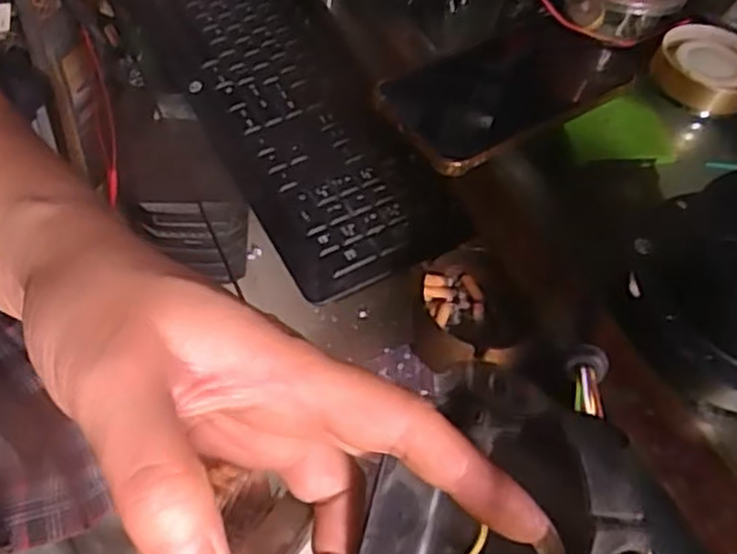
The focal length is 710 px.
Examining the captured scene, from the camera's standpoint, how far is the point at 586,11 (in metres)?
0.504

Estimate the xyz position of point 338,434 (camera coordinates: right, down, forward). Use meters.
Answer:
(-0.011, 0.047, 0.228)

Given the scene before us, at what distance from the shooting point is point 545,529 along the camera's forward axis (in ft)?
0.744

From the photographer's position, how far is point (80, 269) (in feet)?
0.698

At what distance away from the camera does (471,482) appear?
0.733 feet

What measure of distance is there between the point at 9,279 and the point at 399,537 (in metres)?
0.164

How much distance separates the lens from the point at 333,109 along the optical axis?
570mm

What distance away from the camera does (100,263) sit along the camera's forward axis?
0.215 meters

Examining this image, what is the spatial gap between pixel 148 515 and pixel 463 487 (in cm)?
9.3

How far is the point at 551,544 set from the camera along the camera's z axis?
22.8cm

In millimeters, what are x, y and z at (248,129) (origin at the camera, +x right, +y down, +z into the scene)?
(-98, -120, 556)

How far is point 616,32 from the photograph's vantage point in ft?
1.642

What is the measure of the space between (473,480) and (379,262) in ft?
0.959

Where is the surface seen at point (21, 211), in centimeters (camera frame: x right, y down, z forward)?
(-12.7, -2.4, 24.3)

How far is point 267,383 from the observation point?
21.6 centimetres
